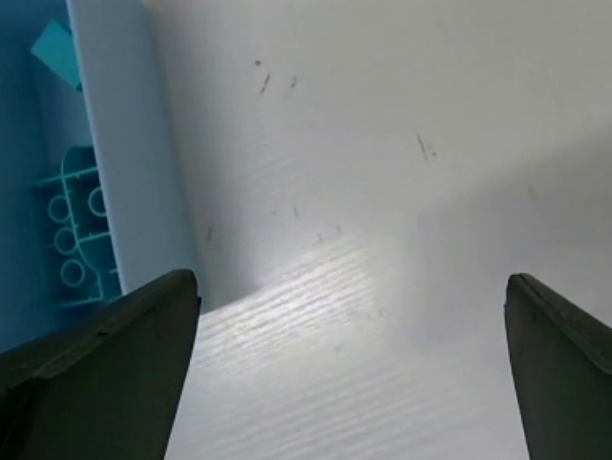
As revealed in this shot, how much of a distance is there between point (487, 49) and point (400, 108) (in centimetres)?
5.0

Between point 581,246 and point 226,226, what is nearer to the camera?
point 581,246

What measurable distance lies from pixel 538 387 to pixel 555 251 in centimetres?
18.1

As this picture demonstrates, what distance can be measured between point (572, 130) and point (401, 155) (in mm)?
80

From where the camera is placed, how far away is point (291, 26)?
0.32m

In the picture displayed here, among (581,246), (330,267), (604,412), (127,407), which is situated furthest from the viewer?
(330,267)

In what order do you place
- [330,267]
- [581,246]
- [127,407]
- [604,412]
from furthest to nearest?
[330,267] → [581,246] → [127,407] → [604,412]

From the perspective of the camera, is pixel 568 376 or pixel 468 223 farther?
pixel 468 223

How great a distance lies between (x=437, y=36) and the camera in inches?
11.73

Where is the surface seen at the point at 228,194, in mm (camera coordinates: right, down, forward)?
(-39, -18, 328)

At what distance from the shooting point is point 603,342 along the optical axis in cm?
9.7

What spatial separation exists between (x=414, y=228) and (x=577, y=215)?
0.247 ft

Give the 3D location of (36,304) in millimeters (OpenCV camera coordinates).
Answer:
(-127, 35, 317)

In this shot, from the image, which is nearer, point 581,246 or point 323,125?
point 581,246

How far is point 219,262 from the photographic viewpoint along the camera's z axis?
0.33m

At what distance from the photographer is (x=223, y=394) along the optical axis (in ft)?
1.08

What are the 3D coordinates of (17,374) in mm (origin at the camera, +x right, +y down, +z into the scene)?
(-39, 20, 92)

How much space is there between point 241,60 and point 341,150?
70mm

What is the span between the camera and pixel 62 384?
0.09 m

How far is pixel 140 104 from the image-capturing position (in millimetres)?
307

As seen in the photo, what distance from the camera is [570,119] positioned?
281mm

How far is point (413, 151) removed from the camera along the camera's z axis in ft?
0.99

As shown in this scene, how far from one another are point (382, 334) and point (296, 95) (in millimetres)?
125
